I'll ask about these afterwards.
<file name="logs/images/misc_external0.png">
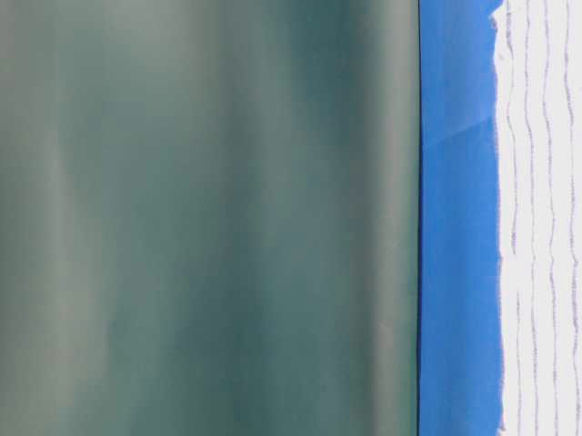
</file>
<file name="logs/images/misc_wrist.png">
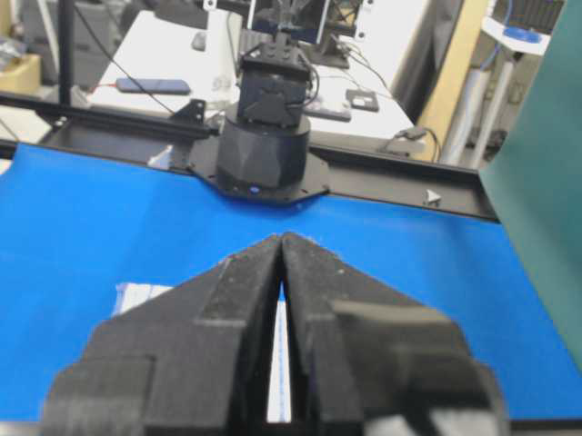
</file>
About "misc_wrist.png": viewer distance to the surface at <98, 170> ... 0.74 m
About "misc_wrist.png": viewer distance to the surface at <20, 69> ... 2.55 m
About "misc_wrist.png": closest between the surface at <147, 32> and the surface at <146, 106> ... the surface at <146, 106>
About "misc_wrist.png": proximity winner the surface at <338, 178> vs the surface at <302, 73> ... the surface at <302, 73>
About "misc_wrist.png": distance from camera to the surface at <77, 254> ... 0.58 m
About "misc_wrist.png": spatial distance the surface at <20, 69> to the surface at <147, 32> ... 1.46 m
